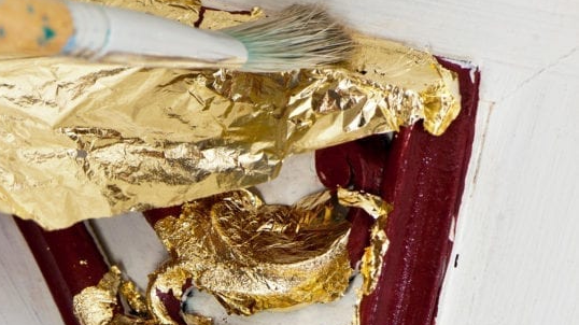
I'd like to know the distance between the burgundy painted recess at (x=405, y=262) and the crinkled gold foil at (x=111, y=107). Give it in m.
About 0.06 metres apart.
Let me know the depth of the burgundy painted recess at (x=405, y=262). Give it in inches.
Close to 10 inches.
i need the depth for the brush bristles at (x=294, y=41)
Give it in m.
That's 0.25 metres.
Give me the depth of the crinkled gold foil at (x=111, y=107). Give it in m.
Roughly 0.24 metres from the viewpoint.
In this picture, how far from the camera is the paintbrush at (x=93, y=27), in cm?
Close to 22 centimetres.
